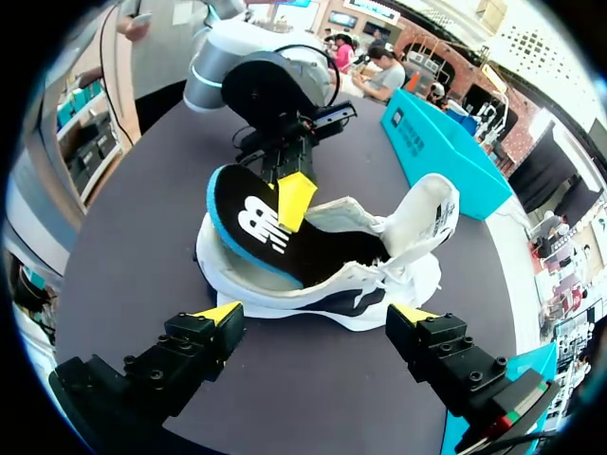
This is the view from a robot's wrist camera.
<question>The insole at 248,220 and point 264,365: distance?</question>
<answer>I get 0.161 meters.</answer>
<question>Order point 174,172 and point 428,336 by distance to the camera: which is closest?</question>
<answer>Point 428,336.</answer>
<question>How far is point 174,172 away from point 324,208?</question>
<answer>Looks like 0.280 meters.</answer>
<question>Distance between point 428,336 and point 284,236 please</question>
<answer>They're about 0.105 meters apart.</answer>
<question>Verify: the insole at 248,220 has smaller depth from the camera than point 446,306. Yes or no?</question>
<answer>Yes.</answer>
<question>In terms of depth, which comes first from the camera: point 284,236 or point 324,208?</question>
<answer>I'd say point 284,236.</answer>
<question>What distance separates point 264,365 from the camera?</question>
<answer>Depth: 0.173 meters.</answer>
